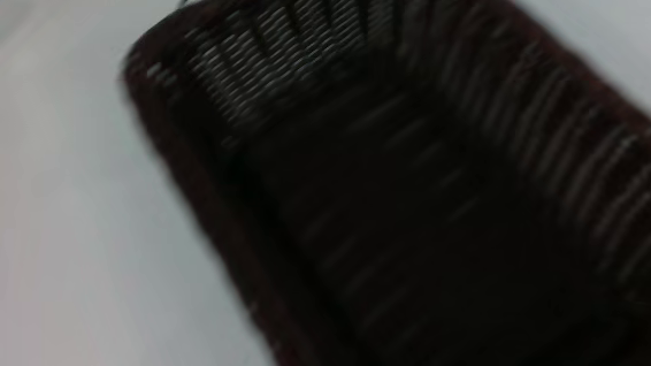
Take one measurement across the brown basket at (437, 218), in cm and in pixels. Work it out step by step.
Physical span ≈ 19.8 cm
Opposite edges: (246, 305), (617, 94)
Apparent span = √((617 - 246)² + (305 - 94)²) = 427 px
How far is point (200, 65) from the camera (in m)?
0.391
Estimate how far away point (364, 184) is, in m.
0.413
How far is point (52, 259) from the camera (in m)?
0.409
